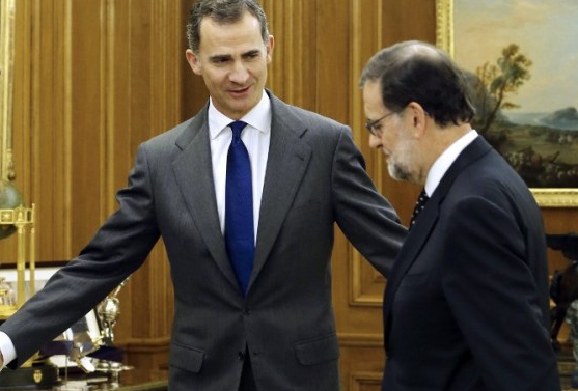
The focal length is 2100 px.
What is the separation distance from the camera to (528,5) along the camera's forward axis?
11.0 metres

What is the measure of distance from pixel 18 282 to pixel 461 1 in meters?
3.34

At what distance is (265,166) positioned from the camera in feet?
20.7

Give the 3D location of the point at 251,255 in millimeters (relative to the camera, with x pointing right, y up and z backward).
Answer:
(-109, -176, -6130)

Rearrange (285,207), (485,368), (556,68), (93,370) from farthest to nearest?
(556,68)
(93,370)
(285,207)
(485,368)

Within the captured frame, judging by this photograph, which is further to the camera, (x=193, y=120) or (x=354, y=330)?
(x=354, y=330)

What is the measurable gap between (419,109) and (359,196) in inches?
68.3

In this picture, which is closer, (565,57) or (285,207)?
(285,207)

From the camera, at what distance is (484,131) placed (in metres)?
11.0

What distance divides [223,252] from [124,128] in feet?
16.6

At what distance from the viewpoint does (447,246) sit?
4351 mm

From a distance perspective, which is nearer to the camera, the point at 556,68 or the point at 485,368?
the point at 485,368

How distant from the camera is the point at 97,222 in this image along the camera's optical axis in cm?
1082

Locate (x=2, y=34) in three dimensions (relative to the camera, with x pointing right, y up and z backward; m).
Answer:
(-1.30, 0.73, -9.56)

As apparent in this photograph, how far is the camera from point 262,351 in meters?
6.08

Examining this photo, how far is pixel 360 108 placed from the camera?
1128cm

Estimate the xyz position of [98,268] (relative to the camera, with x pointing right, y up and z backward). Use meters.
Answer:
(-0.58, -0.22, -6.42)

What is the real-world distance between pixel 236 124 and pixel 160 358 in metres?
5.26

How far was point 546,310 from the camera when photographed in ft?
14.9

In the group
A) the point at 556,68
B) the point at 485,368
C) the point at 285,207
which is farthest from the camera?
the point at 556,68

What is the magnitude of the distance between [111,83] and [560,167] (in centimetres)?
237

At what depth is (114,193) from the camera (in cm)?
1093

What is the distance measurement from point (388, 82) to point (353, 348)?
270 inches
